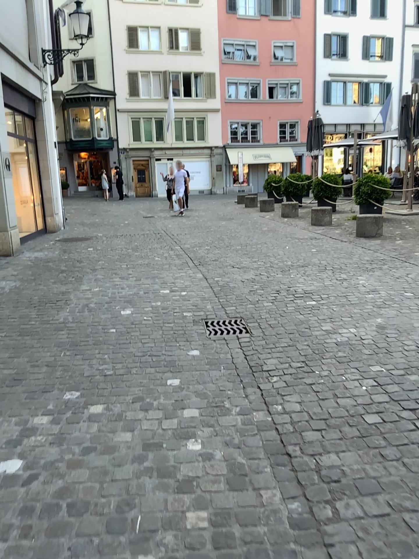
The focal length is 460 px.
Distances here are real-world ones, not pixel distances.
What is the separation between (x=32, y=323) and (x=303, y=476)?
9.95 ft

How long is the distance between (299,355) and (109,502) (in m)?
1.85

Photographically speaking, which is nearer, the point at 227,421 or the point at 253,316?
the point at 227,421

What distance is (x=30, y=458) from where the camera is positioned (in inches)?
86.8

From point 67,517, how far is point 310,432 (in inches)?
47.7

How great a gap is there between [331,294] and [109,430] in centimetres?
308

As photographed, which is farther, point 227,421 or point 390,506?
point 227,421

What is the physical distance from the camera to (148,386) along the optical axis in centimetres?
295

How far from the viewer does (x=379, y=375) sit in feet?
9.69

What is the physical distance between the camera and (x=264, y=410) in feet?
8.55

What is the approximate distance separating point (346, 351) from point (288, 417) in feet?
3.48

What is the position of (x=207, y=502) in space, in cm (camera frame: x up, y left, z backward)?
(-92, 1, -187)

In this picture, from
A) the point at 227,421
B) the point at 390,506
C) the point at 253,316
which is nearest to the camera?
the point at 390,506

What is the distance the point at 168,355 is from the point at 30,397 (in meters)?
1.01

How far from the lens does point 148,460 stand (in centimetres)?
216

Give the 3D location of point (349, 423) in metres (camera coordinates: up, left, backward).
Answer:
(-0.78, -0.73, -2.42)

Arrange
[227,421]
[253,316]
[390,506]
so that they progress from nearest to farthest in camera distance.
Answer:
[390,506] → [227,421] → [253,316]

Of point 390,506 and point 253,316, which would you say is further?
point 253,316

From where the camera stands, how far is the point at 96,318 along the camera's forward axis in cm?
436

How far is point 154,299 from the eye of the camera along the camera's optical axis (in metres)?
4.97

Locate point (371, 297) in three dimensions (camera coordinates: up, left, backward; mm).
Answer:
(-241, -1655, -4730)

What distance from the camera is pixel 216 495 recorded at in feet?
6.26

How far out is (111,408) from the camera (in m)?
2.68
